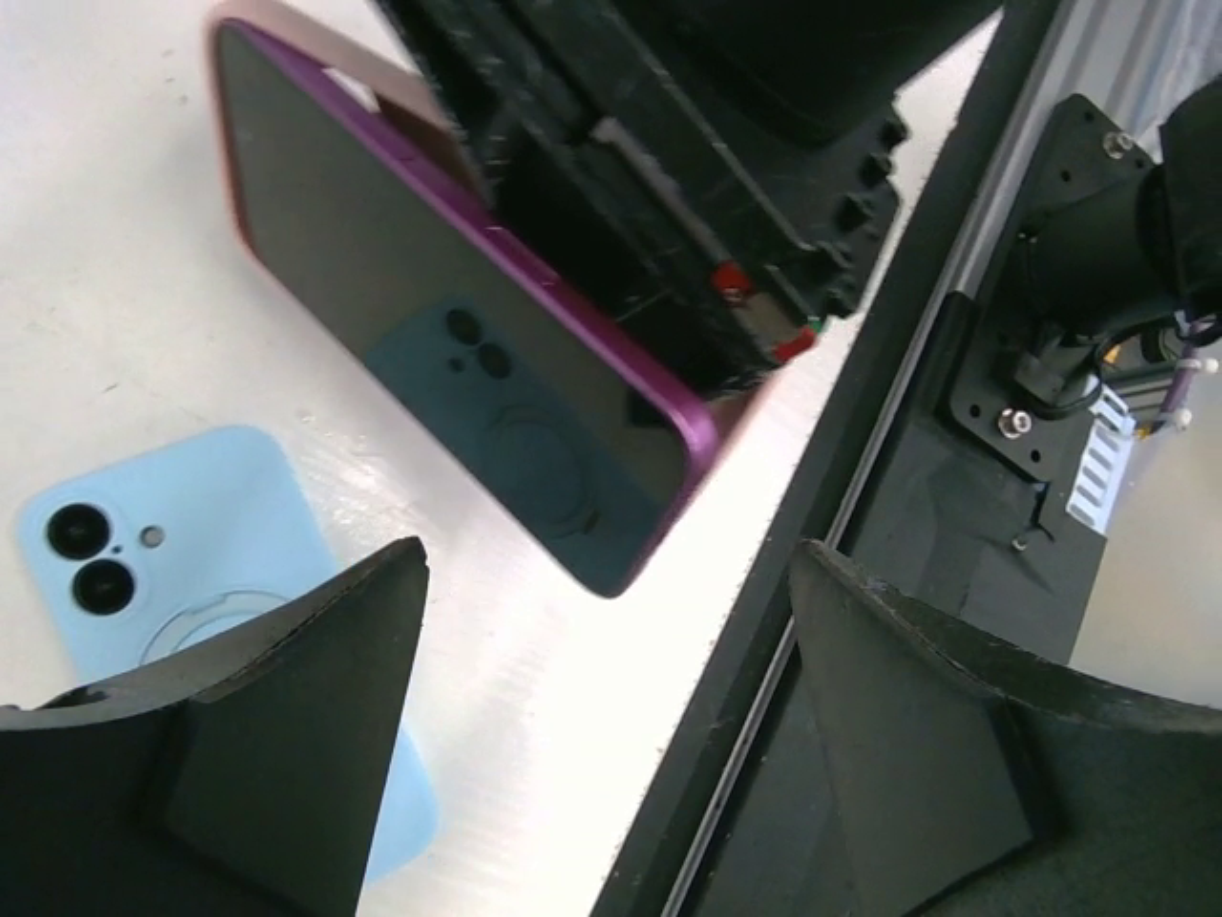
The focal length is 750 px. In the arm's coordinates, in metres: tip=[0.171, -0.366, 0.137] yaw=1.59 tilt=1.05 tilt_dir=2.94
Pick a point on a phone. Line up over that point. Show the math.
Phone: pixel (520, 377)
Going straight down, the gripper lands at: (576, 558)
Offset right in the picture ≈ -0.016 m
Offset up in the picture ≈ 0.036 m
Picture right, in the arm's axes = (cos(yaw), sin(yaw)) = (cos(1.59), sin(1.59)) = (-0.019, 1.000)
Picture up, in the arm's axes = (-sin(yaw), cos(yaw)) = (-1.000, -0.019)
Move = offset right × picture right + offset up × picture up = -0.016 × (-0.019, 1.000) + 0.036 × (-1.000, -0.019) = (-0.036, -0.017) m
Goal = tip + move = (0.171, -0.366) + (-0.036, -0.017) = (0.135, -0.383) m
Distance to move = √((-0.036)² + (-0.017)²) = 0.040 m
Lined up before the move (within 0.02 m)? 0.040 ≥ 0.02, so no
